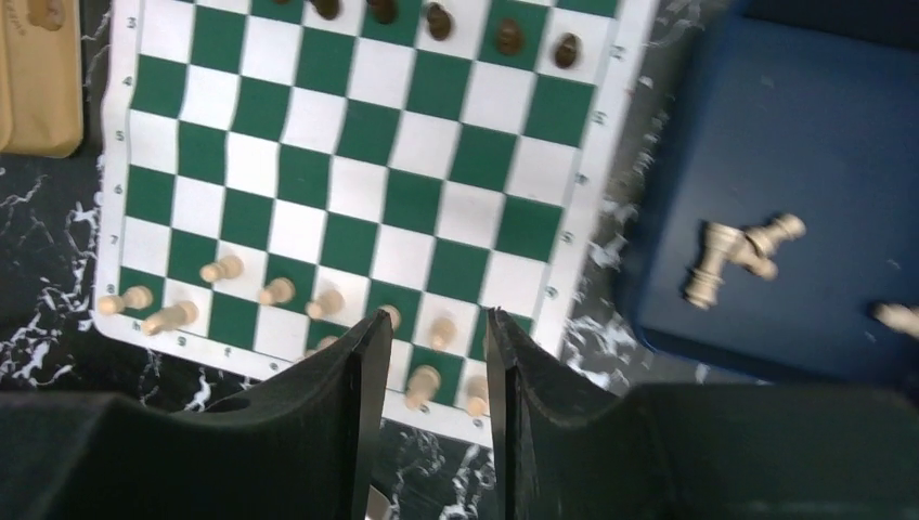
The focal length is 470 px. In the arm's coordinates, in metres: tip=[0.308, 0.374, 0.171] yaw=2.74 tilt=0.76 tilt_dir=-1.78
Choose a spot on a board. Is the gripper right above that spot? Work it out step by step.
Board: pixel (362, 154)
Going straight down, the gripper lands at: (487, 261)
Gap right in the image ~ -0.080 m
Gap up in the image ~ 0.067 m
Image right, in the arm's axes = (cos(yaw), sin(yaw)) = (cos(2.74), sin(2.74)) = (-0.920, 0.391)
Image up, in the arm's axes = (-sin(yaw), cos(yaw)) = (-0.391, -0.920)
Move = gap right * image right + gap up * image up = -0.080 * (-0.920, 0.391) + 0.067 * (-0.391, -0.920) = (0.047, -0.093) m
New position = tip + move = (0.308, 0.374) + (0.047, -0.093) = (0.355, 0.281) m
Length of the move = sqrt(0.047**2 + (-0.093)**2) = 0.104 m
Lined up (within 0.02 m)? 0.104 >= 0.02, so no
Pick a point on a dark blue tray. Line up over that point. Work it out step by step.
Dark blue tray: pixel (792, 135)
Going straight down, the gripper lands at: (487, 261)
Gap right in the image ~ 0.172 m
Gap up in the image ~ 0.074 m
Image right, in the arm's axes = (cos(yaw), sin(yaw)) = (cos(2.74), sin(2.74)) = (-0.920, 0.391)
Image up, in the arm's axes = (-sin(yaw), cos(yaw)) = (-0.391, -0.920)
Move = gap right * image right + gap up * image up = 0.172 * (-0.920, 0.391) + 0.074 * (-0.391, -0.920) = (-0.187, -0.001) m
New position = tip + move = (0.308, 0.374) + (-0.187, -0.001) = (0.121, 0.373) m
Length of the move = sqrt((-0.187)**2 + (-0.001)**2) = 0.187 m
Lined up before the move (within 0.02 m)? 0.187 >= 0.02, so no
